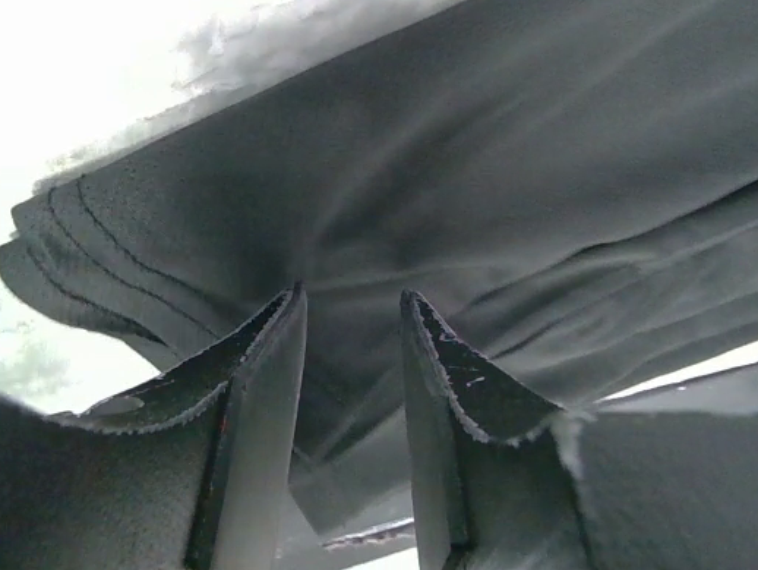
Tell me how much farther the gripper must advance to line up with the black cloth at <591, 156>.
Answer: 3.1 centimeters
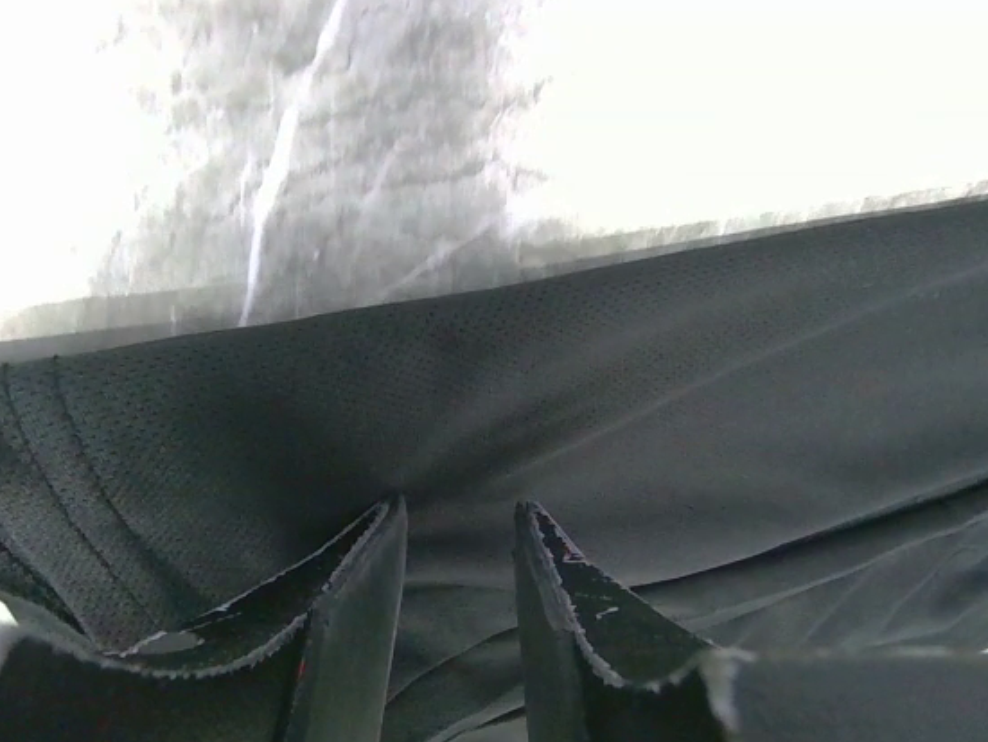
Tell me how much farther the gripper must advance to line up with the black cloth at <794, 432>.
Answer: 3.4 centimeters
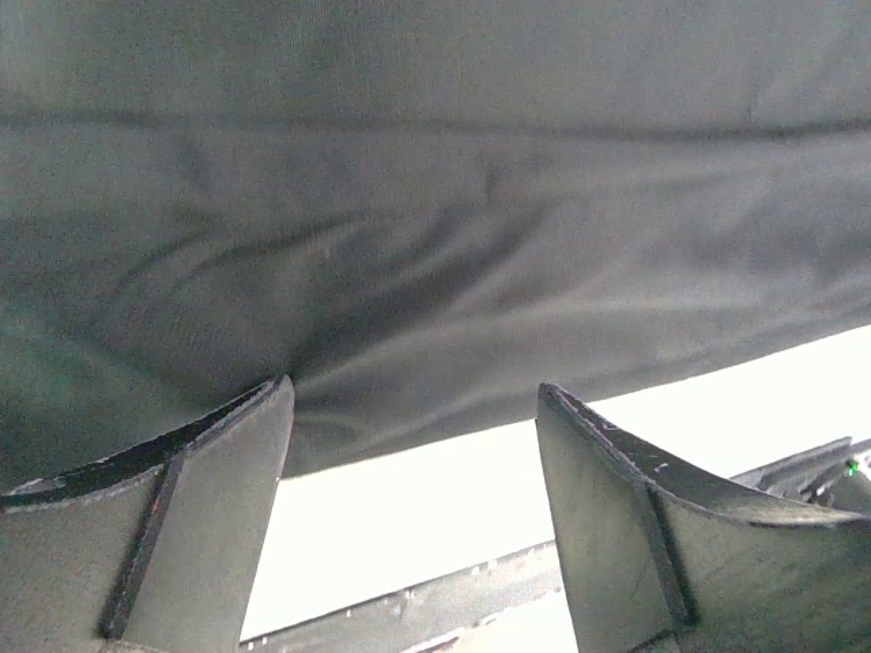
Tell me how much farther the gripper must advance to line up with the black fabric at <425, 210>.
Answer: 3.4 centimeters
